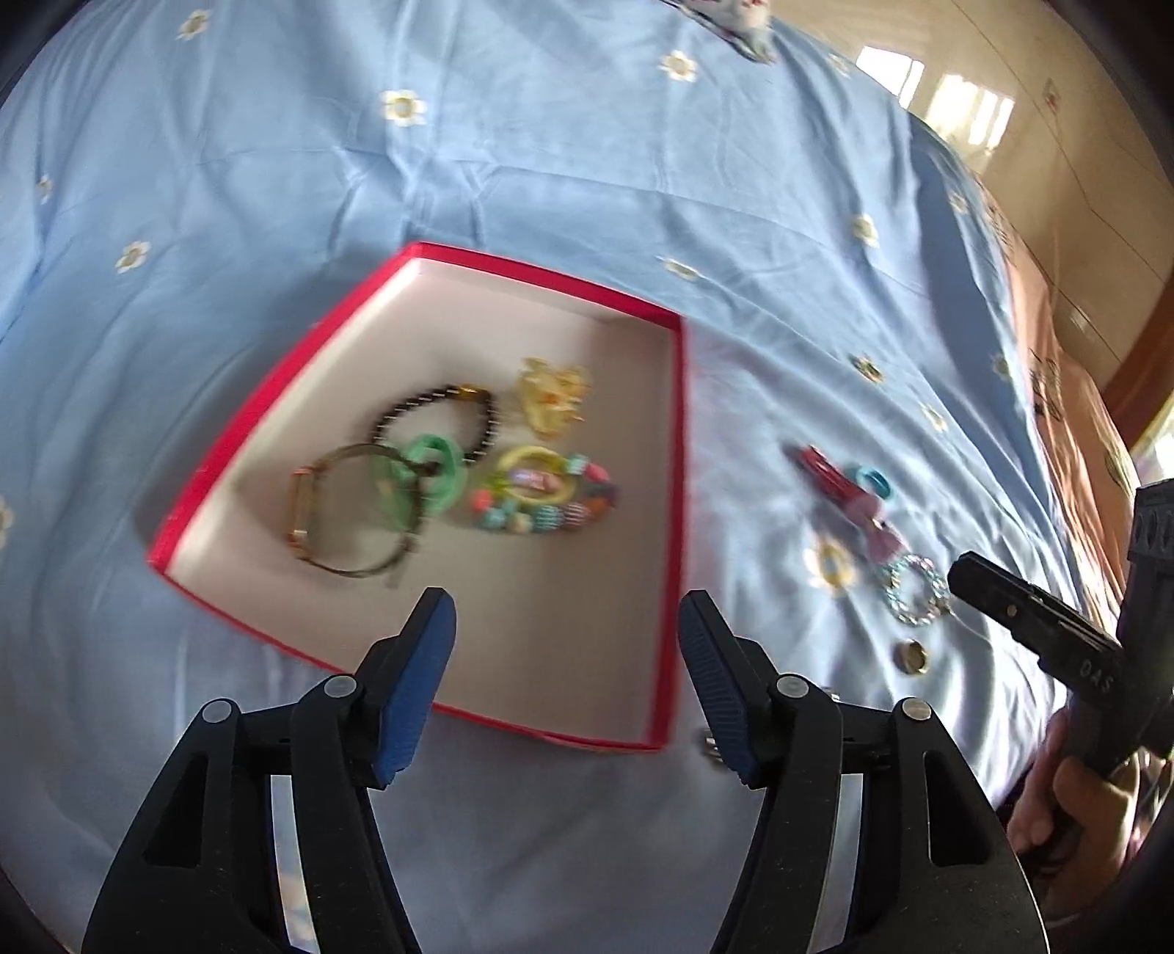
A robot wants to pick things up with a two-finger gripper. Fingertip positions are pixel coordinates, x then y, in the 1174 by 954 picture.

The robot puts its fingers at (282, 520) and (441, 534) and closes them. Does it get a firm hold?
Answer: Yes

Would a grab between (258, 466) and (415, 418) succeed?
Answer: No

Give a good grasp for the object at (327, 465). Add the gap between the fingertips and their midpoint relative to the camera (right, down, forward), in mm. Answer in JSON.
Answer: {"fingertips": [[271, 548], [446, 489]], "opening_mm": 85, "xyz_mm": [-90, 15, 181]}

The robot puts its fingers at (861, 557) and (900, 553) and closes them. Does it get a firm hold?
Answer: Yes

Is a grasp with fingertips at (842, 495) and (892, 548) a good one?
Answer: No

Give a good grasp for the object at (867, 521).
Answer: [[847, 533], [896, 522]]

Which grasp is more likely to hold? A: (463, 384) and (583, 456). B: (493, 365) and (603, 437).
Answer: B

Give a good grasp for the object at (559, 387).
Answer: [[497, 393], [594, 415]]

